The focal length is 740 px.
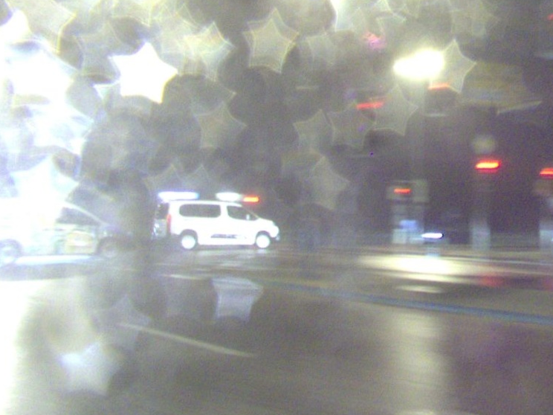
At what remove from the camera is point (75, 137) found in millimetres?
62640

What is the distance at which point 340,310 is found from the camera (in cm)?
1034

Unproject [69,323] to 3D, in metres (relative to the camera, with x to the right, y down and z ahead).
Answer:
(-2.67, 1.49, 10.29)

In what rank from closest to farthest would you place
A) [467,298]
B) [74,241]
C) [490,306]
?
[490,306] < [467,298] < [74,241]

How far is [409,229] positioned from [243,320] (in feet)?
92.2

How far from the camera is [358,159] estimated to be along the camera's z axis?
1309 cm

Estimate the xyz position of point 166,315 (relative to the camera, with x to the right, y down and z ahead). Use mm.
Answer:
(-1467, 1444, 10482)

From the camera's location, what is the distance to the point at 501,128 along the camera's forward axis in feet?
88.2

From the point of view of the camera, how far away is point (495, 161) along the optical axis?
2665 centimetres

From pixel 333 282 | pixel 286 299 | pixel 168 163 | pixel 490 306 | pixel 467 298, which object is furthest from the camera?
pixel 168 163

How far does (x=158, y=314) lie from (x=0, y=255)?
1232 centimetres

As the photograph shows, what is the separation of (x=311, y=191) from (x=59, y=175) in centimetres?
5228

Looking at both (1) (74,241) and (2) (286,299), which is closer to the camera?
(2) (286,299)

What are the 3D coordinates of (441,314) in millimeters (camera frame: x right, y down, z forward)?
(2171, 1377, 9527)

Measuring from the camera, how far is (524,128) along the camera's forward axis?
26.9 meters

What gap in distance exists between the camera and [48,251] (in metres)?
22.1

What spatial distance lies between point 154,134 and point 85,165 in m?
11.4

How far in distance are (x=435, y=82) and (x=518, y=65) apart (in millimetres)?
3267

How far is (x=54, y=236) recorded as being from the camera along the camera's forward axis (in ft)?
72.6

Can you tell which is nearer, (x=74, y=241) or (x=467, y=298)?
(x=467, y=298)

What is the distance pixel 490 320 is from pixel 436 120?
19.0m

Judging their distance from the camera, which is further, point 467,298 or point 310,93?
point 310,93

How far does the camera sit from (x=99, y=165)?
180ft
